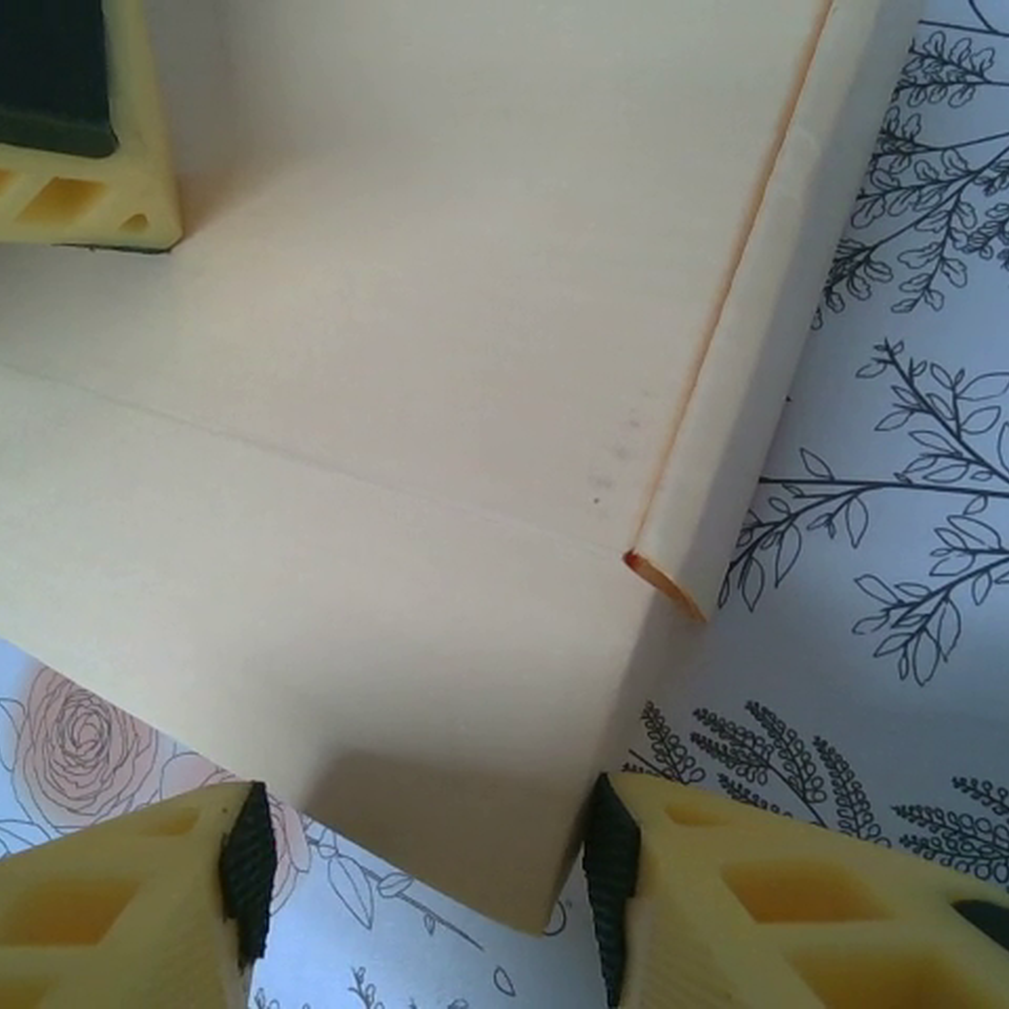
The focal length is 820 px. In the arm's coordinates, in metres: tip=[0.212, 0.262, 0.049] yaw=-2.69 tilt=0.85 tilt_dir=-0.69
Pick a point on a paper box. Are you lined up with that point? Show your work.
Paper box: at (307, 478)
Spot straight below the gripper: (428, 816)
Offset right in the picture: about -0.013 m
Offset up in the picture: about 0.041 m
Picture right, in the arm's axes = (cos(yaw), sin(yaw)) = (cos(-2.69), sin(-2.69)) = (-0.900, -0.436)
Picture up, in the arm's axes = (-sin(yaw), cos(yaw)) = (0.436, -0.900)
Move = offset right * picture right + offset up * picture up = -0.013 * (-0.900, -0.436) + 0.041 * (0.436, -0.900) = (0.030, -0.031) m
Target = tip + move = (0.212, 0.262) + (0.030, -0.031) = (0.242, 0.231) m
Distance to move = sqrt(0.030^2 + (-0.031)^2) = 0.043 m
Lined up (within 0.02 m)? 0.043 >= 0.02, so no
